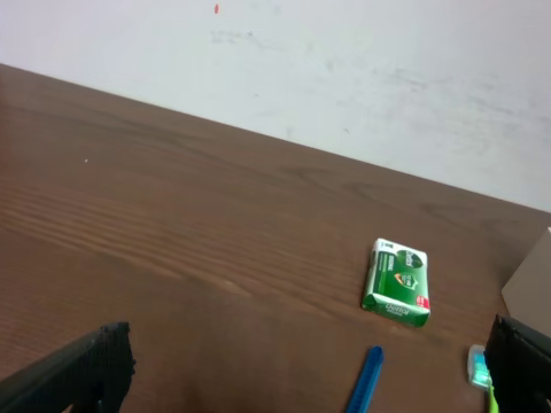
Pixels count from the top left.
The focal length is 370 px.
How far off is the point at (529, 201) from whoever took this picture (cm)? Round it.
Approximately 60 centimetres.
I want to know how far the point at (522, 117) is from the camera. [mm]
Approximately 529 millimetres.
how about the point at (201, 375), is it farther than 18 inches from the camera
no
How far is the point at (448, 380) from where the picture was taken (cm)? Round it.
29 centimetres from the camera.
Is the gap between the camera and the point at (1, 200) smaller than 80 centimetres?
yes
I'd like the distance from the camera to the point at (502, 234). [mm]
It's roughly 505 millimetres from the lens.
